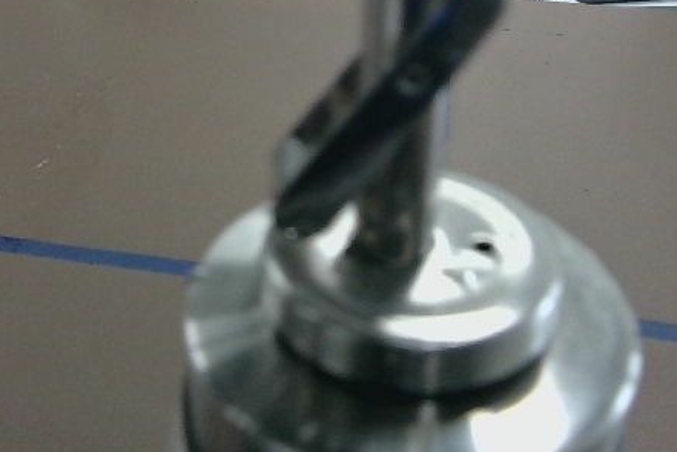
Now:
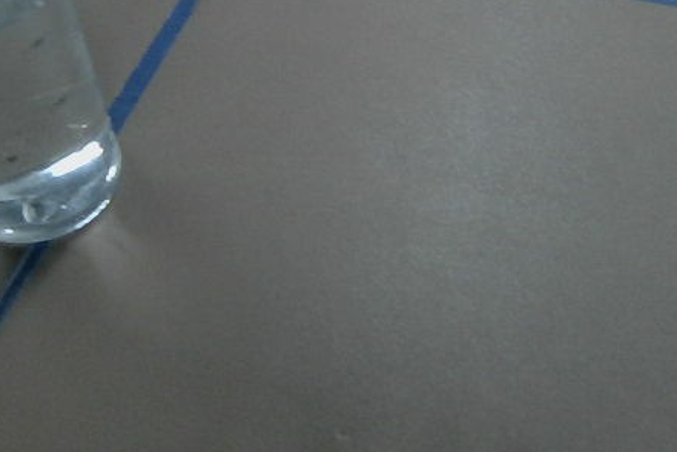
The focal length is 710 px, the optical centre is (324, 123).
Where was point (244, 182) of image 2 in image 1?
out of view
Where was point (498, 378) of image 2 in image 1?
out of view
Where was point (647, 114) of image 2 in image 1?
out of view
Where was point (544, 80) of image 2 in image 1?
out of view
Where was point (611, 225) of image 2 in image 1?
out of view
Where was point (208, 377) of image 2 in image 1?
out of view
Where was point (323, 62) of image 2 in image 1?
out of view
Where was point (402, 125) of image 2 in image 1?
out of view
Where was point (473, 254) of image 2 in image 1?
out of view
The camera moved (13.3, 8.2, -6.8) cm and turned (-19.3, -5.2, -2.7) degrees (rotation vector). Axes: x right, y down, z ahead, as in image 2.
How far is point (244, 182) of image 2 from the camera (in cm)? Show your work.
Same point in image 1: out of view, so can't triangulate
Depth by eye ≈ 27.6 cm
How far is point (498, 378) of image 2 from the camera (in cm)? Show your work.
Same point in image 1: out of view, so can't triangulate
Depth by eye ≈ 22.8 cm
